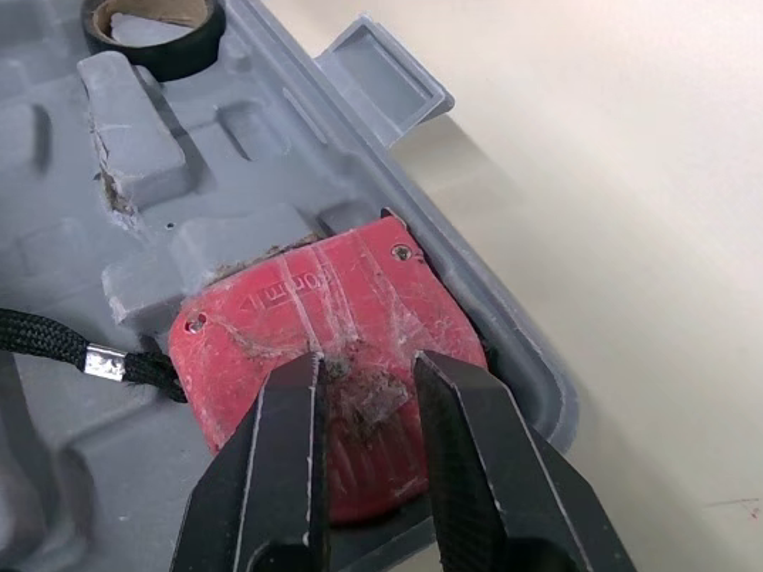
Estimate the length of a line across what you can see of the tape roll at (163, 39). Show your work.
Actual span: about 3.8 cm
Endpoints: (87, 39), (219, 39)
Span in the image = 219 - 87 = 132 px
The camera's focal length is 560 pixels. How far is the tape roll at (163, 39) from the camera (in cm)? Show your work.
Depth = focal length * actual span / span in the image = 560 * 3.8 / 132 = 16.1 cm
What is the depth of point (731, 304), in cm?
12.7
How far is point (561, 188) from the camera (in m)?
0.14
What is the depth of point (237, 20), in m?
0.16
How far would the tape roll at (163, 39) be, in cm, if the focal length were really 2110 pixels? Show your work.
Depth = focal length * actual span / span in the image = 2110 * 3.8 / 132 = 60.7 cm
